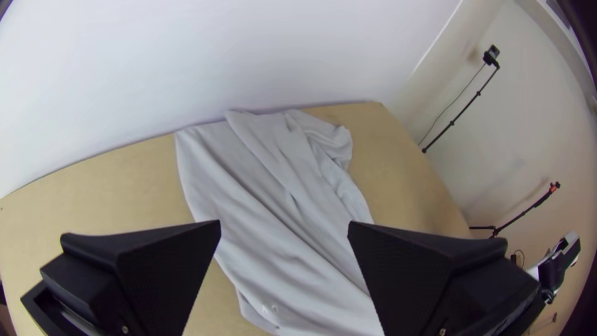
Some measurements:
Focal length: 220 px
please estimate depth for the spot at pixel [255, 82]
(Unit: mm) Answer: 402 mm
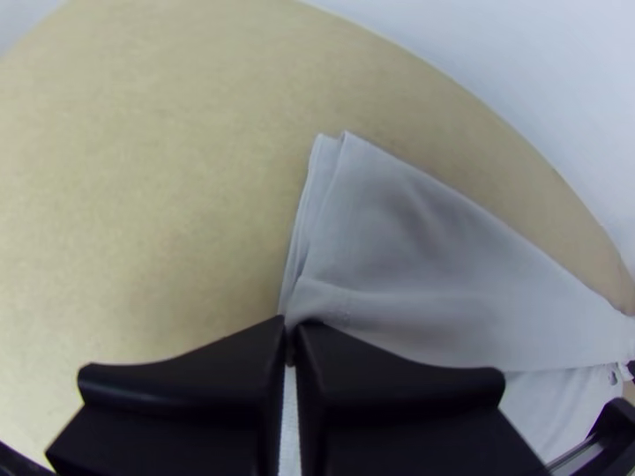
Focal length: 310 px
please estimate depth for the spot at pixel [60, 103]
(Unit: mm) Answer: 119 mm
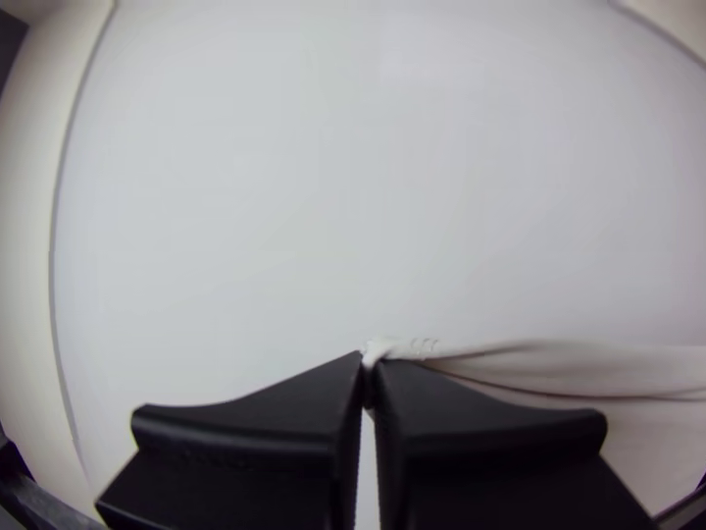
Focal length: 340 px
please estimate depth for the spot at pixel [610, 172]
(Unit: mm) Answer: 392 mm
